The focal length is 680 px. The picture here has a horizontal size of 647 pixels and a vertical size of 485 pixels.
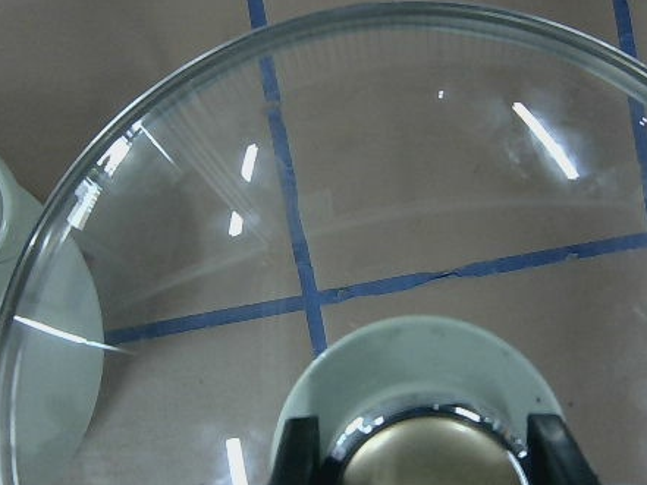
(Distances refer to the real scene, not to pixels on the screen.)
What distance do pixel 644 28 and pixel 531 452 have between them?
370mm

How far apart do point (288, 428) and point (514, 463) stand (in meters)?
0.049

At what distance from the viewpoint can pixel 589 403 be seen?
0.448m

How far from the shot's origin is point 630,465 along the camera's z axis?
0.449m

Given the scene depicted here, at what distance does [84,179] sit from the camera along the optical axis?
0.679 feet

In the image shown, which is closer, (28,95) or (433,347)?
(433,347)

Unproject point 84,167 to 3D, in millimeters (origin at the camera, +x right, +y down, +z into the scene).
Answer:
(-70, -22, 206)

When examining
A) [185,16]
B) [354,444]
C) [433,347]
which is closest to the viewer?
[354,444]

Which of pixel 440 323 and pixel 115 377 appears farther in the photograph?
pixel 115 377

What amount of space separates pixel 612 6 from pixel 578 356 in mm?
233

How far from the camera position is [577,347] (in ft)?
1.461

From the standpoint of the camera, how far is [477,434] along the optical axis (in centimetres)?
13.6

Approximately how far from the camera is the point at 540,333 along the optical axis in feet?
1.461

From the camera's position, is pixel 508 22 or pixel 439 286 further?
pixel 439 286

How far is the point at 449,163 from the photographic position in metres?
0.435

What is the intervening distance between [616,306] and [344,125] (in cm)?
21.8

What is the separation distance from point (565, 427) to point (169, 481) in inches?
14.51

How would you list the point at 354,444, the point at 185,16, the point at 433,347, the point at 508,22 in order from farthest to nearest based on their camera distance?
the point at 185,16 > the point at 508,22 > the point at 433,347 > the point at 354,444

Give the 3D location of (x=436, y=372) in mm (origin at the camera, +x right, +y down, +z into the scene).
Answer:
(26, 30, 158)

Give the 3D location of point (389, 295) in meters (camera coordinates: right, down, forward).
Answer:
(0.044, 0.035, 0.447)

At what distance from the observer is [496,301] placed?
44.4cm

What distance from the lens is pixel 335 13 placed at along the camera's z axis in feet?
0.636

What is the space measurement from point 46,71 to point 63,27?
0.100 ft
